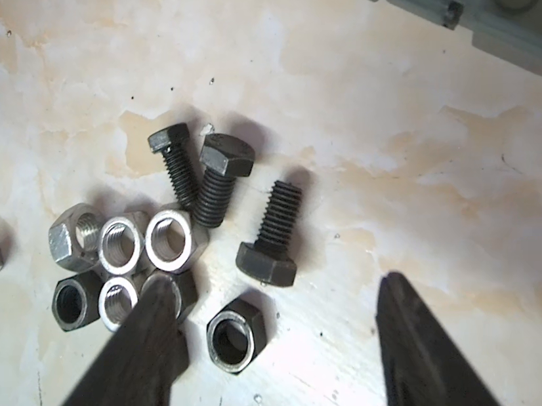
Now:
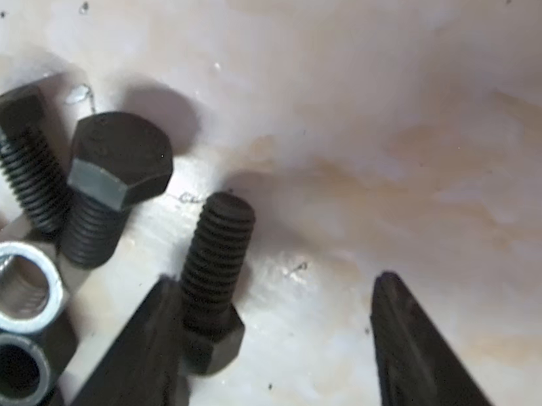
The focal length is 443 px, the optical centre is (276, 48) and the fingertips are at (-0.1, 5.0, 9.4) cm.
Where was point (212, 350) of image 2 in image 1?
[275, 264]
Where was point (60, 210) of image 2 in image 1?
[193, 192]
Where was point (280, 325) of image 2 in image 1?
[326, 281]
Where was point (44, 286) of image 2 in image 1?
[182, 239]
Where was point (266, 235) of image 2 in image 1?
[312, 213]
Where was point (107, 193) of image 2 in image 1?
[218, 164]
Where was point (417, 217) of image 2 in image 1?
[408, 195]
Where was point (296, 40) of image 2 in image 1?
[323, 88]
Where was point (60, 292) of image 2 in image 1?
[190, 244]
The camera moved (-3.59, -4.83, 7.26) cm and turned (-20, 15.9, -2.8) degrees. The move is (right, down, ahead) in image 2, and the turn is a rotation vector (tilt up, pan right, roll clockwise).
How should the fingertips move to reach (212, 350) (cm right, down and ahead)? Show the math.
Same point in image 1: (275, 264)
Lens distortion: small
Without the rotation = (275, 264) rotated by (20, -15.9, 2.8) degrees = (147, 95)
Disparity in y = 95 - 350 = -255 px
Pixels from centre = 95 - 48 = 47 px
Depth = (focal length * move down - pixels from centre * move ahead) / disparity = (443 * (-4.83) - 47 * 7.26) / (-255) = (-2139.69 - 341.22) / (-255) = -2480.91 / (-255) = 9.7 cm
Right of the camera ~ -1.4 cm
Down from the camera ~ 6.3 cm
From the fingertips = (right, down, depth) - fingertips = (-1.4, 6.3, 9.7) - (-0.1, 5.0, 9.4) = (-1.3, 1.3, 0.3) cm
Between the fingers? maybe
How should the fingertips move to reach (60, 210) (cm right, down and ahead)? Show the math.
Same point in image 1: (193, 192)
Lens distortion: small
Without the rotation = (193, 192) rotated by (20, -15.9, 2.8) degrees = (58, 30)
Disparity in y = 30 - 210 = -180 px
Pixels from centre = 30 - 48 = -18 px
Depth = (focal length * move down - pixels from centre * move ahead) / disparity = (443 * (-4.83) - (-18) * 7.26) / (-180) = (-2139.69 - (-130.68)) / (-180) = -2009.01 / (-180) = 11.2 cm
Right of the camera ~ -5.4 cm
Down from the camera ~ 3.9 cm
From the fingertips = (right, down, depth) - fingertips = (-5.4, 3.9, 11.2) - (-0.1, 5.0, 9.4) = (-5.3, -1.1, 1.8) cm
Between the fingers? no
